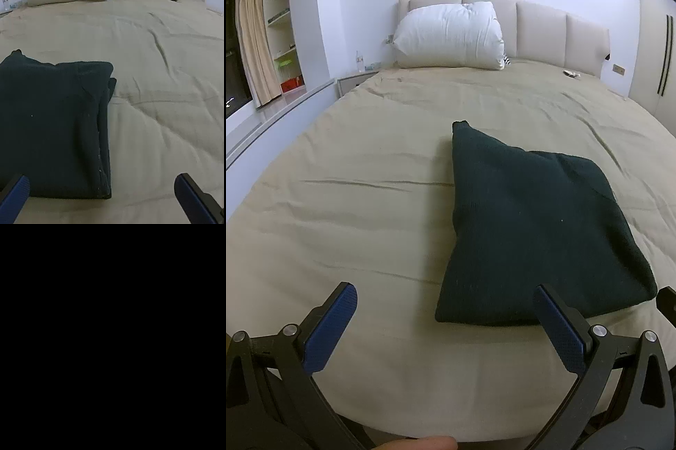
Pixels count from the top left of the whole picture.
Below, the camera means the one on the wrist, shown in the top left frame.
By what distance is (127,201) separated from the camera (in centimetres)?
18.4

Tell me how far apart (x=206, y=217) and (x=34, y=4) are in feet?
4.531

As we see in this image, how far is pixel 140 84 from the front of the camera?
341 millimetres

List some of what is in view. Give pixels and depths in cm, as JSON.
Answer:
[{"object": "folded dark green knit garment", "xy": [34, 122], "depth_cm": 25.0}, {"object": "creased beige cotton cover", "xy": [187, 67], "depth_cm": 40.0}]

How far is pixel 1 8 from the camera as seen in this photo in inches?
57.04

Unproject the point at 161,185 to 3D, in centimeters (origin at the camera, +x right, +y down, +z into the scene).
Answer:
(6.2, 8.8, 19.7)

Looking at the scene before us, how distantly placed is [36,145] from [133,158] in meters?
0.131

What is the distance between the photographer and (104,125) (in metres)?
0.250

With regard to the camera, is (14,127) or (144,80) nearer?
(14,127)

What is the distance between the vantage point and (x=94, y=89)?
1.000 ft

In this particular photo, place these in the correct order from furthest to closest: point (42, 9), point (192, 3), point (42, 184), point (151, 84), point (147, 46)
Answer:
1. point (192, 3)
2. point (42, 9)
3. point (147, 46)
4. point (151, 84)
5. point (42, 184)

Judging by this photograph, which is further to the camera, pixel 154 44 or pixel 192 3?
pixel 192 3

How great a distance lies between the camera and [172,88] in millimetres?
333

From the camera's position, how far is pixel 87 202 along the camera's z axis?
0.181 meters

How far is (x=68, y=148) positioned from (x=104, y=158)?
4.8 centimetres

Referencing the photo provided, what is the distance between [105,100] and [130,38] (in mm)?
323

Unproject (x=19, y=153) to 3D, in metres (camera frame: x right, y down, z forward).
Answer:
(-0.123, 0.054, 0.210)

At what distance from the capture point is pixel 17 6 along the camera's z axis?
1.397 m
